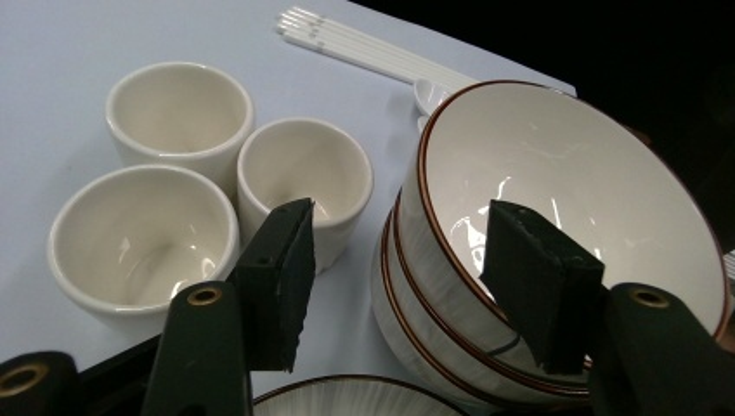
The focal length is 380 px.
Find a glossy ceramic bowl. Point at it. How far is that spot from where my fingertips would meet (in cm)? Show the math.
Where the fingertips would meet: at (399, 233), depth: about 11.4 cm
Glossy ceramic bowl: at (356, 394), depth: about 15.7 cm
Forward = object depth - fingertip depth = 15.7 - 11.4 = 4.3 cm
Right of the fingertips: about -1.4 cm
Down from the fingertips: about 7.1 cm
Total distance = sqrt(forward^2 + right^2 + down^2) = sqrt(4.3^2 + (-1.4)^2 + 7.1^2) = 8.4 cm
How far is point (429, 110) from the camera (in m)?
0.294
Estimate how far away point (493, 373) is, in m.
0.121
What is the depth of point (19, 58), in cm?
24.5
